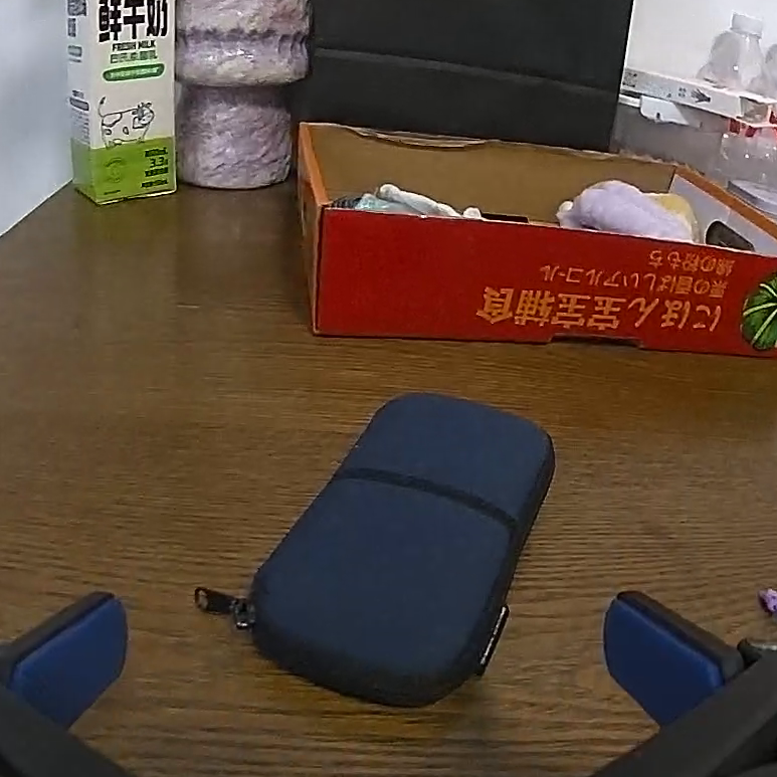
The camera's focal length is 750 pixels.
I'm trying to tell which is farther from the camera, the dark blue fabric case seen at (378, 598) or the shallow red cardboard box seen at (383, 276). Reply in plain English. -> The shallow red cardboard box sits farther back.
I'm wondering whether the dark blue fabric case seen at (378, 598) is less wide than 2.8 cm. -> No.
